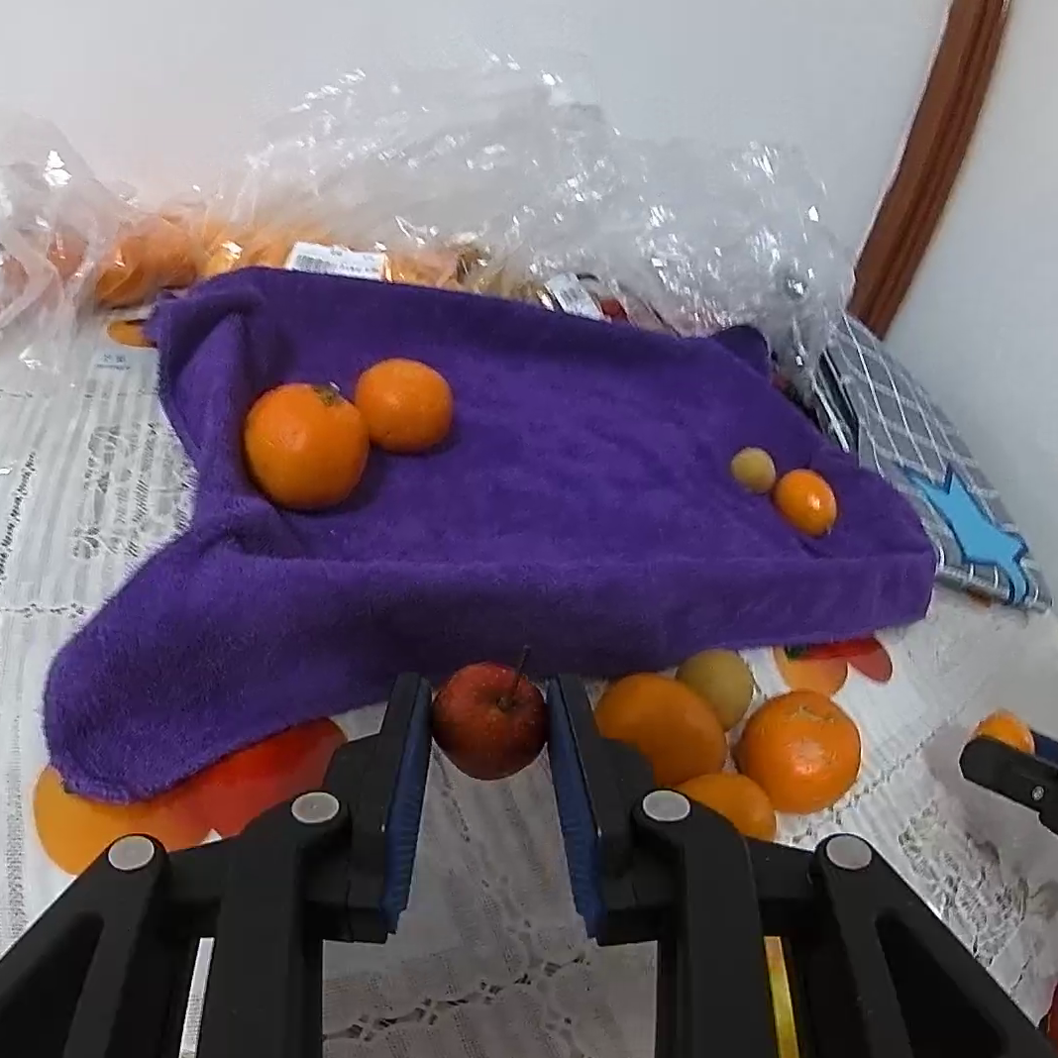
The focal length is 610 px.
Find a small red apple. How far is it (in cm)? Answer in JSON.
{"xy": [490, 719], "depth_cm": 10.7}
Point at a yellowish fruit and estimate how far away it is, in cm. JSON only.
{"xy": [751, 468], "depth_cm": 30.1}
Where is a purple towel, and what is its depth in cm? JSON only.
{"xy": [547, 524], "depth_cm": 23.6}
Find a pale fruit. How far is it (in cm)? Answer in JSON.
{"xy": [715, 682], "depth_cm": 17.2}
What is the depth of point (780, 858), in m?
0.07
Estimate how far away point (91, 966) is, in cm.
4.2
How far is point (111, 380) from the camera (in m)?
0.23
